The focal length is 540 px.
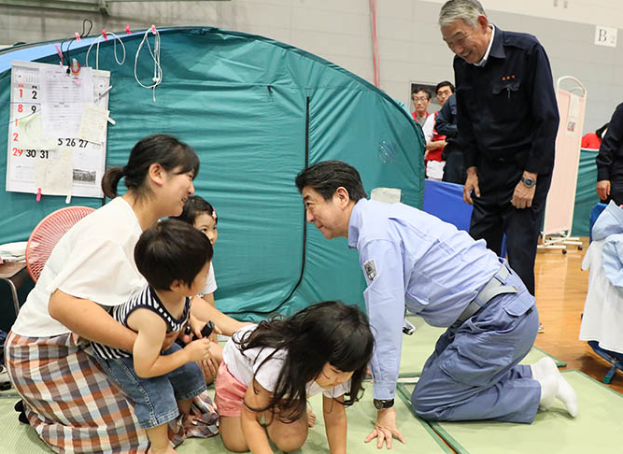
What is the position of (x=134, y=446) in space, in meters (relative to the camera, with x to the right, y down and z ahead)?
(-0.54, 0.67, 1.63)

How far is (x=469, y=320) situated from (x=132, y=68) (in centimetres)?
195

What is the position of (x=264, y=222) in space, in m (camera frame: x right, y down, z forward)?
(-0.25, -0.02, 2.90)

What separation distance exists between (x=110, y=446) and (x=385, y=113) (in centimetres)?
216

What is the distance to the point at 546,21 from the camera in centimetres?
669

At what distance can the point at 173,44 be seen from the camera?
105 inches

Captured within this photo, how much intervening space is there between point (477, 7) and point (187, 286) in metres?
1.79

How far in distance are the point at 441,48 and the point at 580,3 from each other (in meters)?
1.98

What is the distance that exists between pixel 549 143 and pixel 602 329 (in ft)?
2.73

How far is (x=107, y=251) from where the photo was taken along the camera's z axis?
1471mm

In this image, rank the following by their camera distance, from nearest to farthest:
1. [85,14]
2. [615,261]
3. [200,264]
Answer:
[200,264]
[615,261]
[85,14]

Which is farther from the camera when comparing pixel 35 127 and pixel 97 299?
pixel 35 127

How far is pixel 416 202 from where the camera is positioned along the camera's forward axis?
316 cm

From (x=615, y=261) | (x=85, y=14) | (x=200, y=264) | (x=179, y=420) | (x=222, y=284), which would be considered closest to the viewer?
(x=200, y=264)

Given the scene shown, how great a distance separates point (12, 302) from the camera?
2532 millimetres

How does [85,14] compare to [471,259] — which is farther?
[85,14]

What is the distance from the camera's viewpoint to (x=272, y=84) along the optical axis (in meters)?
2.84

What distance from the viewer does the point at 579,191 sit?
21.2 ft

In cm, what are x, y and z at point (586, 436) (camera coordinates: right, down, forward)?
(93, 71, 186)

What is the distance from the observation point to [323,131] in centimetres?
294

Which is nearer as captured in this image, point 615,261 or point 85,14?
point 615,261

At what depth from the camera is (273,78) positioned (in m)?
2.84

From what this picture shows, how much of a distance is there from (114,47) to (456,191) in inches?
89.0
